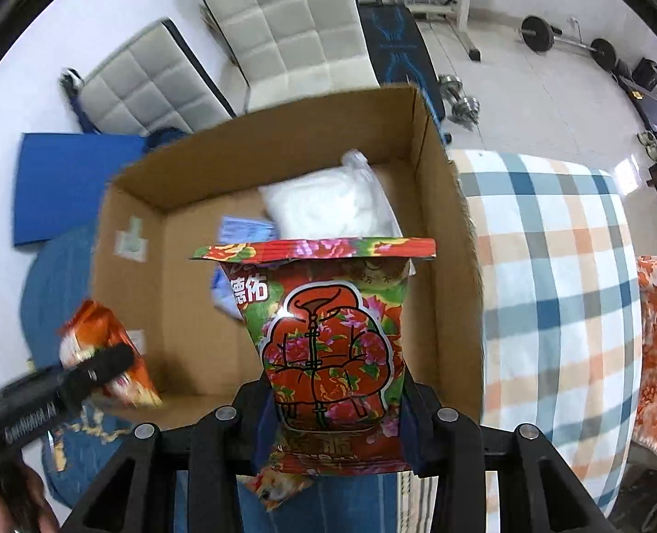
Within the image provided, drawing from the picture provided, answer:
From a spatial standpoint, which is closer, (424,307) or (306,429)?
(306,429)

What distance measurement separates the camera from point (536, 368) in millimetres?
210

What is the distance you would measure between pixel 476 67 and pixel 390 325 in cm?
163.2

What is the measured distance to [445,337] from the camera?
0.212 m

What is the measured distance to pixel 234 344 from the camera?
0.276 metres

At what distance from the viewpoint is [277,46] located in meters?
0.636

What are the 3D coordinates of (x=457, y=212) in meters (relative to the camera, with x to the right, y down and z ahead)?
(0.082, -0.035, 0.166)

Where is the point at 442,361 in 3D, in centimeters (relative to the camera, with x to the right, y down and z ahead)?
(9.8, 8.1, 21.8)

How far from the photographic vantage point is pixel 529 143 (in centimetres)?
93.5

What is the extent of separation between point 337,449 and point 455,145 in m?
1.184

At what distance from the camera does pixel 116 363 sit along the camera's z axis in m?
0.128

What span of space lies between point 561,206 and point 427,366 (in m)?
0.236

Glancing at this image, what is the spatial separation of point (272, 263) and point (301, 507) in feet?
1.019

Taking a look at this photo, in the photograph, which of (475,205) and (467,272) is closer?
(467,272)

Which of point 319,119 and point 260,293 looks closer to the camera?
point 260,293

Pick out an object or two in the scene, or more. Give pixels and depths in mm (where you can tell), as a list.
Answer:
- blue mat (68, 183)
- red flowered snack bag (334, 338): 85 mm
- checked blanket (552, 297): 219 mm
- orange bag (104, 327)

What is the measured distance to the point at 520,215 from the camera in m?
0.242

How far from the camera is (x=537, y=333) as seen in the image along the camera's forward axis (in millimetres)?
217
